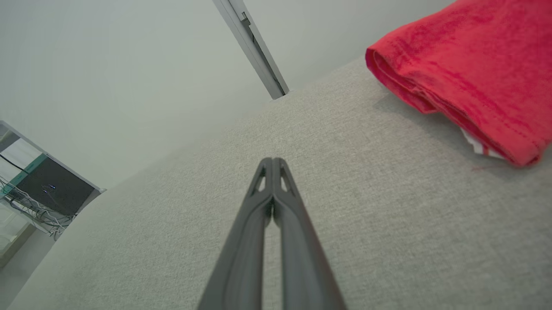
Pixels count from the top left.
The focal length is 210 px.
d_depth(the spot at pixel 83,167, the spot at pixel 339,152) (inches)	28.5
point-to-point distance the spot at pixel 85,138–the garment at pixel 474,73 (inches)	45.0
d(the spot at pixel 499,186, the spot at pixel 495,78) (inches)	2.7
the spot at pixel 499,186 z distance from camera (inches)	4.9
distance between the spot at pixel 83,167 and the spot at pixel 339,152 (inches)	46.9
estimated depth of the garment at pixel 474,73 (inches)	5.4
